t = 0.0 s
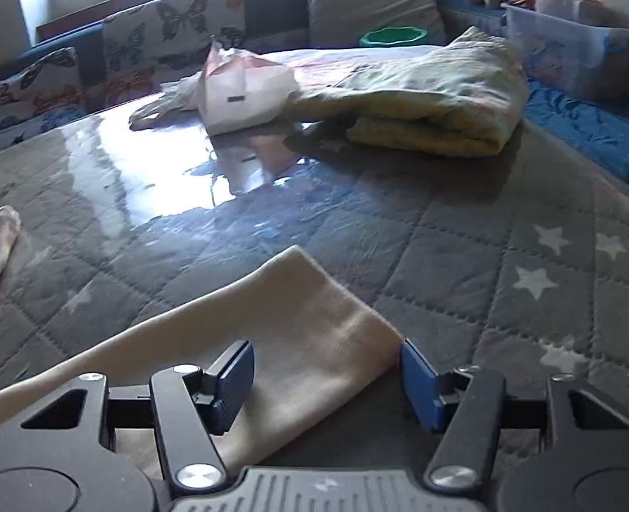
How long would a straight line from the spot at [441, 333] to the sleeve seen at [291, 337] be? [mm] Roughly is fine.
64 mm.
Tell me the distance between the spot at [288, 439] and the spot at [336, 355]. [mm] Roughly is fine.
35 mm.
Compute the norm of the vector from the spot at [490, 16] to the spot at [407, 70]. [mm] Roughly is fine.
1399 mm.
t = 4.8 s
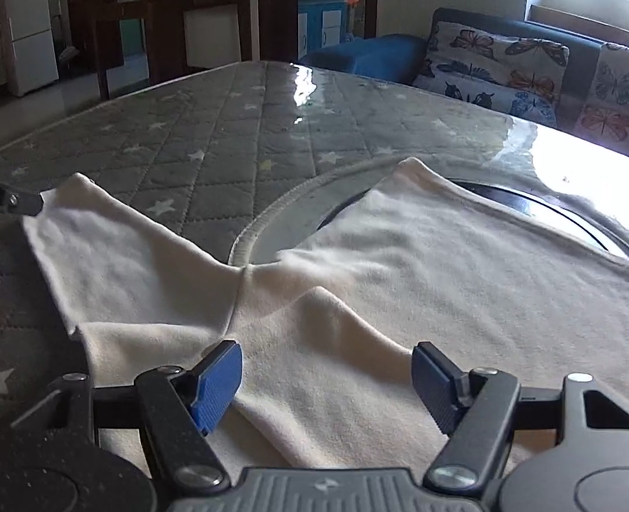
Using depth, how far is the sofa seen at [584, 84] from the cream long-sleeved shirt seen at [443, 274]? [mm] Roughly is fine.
1673 mm.
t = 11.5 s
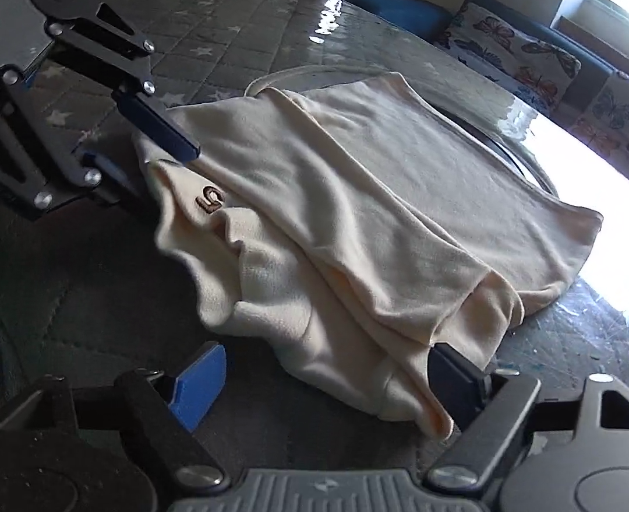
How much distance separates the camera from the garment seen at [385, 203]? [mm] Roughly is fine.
269 mm.
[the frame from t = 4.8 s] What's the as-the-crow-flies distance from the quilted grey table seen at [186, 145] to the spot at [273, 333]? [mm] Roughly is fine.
296 mm.
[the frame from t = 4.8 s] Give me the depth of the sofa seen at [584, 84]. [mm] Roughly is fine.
1402 mm.
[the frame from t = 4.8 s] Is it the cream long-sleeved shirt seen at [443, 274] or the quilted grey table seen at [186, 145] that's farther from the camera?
The quilted grey table.
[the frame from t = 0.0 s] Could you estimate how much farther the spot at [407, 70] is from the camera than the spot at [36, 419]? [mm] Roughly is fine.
293 mm.
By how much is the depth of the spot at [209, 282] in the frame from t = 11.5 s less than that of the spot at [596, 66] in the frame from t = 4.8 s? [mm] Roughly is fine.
1158 mm.
